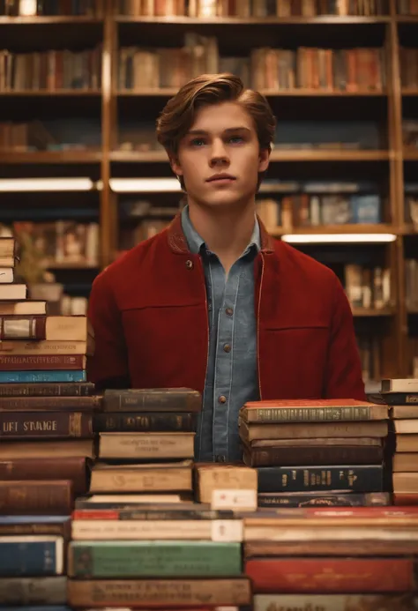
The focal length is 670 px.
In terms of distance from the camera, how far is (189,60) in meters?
3.24

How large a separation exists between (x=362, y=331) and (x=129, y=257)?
2.15 m

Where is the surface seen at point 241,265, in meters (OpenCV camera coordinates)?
(0.07, -0.09, 1.47)

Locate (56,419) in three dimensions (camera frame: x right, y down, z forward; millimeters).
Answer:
(-205, 154, 900)

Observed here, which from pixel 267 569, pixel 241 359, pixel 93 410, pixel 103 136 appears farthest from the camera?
pixel 103 136

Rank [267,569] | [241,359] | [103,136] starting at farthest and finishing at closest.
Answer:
1. [103,136]
2. [241,359]
3. [267,569]

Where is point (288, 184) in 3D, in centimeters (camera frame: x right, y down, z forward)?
(39, -59, 326)

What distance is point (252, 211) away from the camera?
1.46m

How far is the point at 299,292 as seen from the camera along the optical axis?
149 centimetres

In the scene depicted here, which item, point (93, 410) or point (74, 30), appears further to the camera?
point (74, 30)

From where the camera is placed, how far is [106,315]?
147 centimetres

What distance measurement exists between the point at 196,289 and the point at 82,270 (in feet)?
6.36

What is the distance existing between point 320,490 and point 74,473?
1.04 feet

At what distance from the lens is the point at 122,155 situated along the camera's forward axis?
3.11m

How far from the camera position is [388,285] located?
3.16m

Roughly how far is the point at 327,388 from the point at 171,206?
2067 millimetres

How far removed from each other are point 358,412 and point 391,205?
8.03 feet

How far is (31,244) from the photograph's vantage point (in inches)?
121

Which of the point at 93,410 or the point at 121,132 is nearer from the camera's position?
the point at 93,410

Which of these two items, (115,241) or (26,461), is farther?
(115,241)

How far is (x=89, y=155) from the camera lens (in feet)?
10.2

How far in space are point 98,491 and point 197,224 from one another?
746 millimetres

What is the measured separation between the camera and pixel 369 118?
3.58 m
